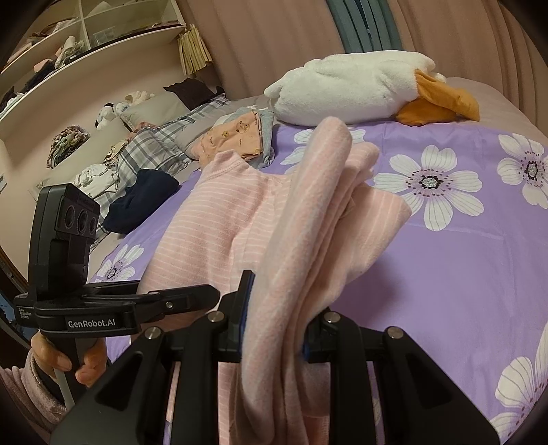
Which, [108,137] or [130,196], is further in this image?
[108,137]

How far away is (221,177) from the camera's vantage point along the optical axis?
0.602 feet

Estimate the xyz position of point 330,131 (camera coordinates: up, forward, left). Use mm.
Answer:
(38, 77, -22)

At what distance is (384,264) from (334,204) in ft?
0.673

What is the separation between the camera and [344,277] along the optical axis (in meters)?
0.089

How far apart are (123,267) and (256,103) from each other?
1.171 m

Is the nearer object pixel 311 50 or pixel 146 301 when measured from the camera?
pixel 146 301

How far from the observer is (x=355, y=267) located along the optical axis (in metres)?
0.094

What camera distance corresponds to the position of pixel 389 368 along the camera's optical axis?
0.172 feet

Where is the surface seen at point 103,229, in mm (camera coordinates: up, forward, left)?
(-22, 680, 734)

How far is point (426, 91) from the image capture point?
0.302m

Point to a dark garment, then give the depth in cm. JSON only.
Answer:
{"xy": [140, 202], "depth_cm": 63.4}

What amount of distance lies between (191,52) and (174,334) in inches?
71.91

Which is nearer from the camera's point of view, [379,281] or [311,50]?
[379,281]

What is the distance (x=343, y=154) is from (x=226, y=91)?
1.759m

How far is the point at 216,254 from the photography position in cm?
15.8

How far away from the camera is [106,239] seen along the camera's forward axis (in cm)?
68.0

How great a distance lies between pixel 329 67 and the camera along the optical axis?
411 millimetres
